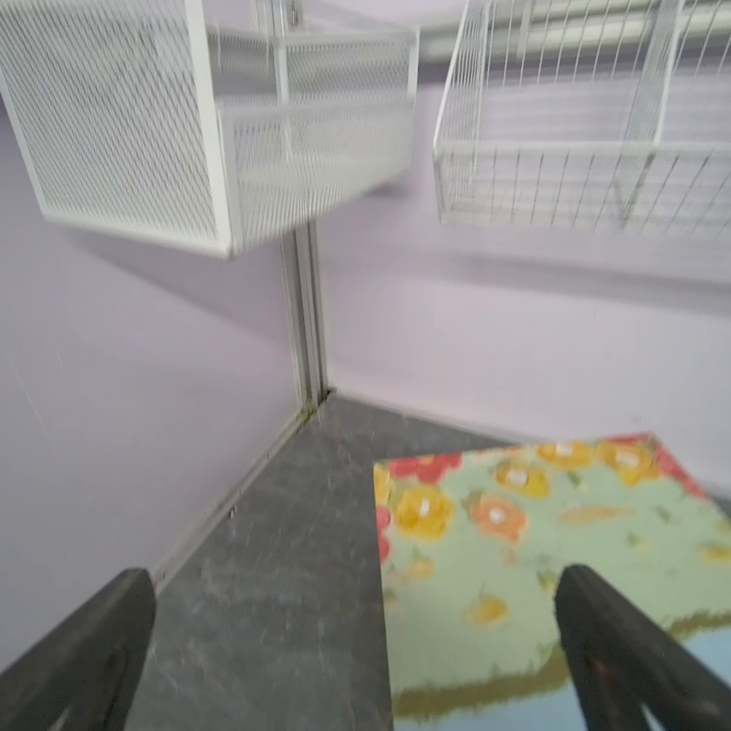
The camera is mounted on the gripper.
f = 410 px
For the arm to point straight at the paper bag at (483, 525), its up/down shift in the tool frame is 0.115 m down.
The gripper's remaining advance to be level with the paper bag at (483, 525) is 0.125 m.
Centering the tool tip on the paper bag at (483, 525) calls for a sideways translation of 0.087 m to the right.
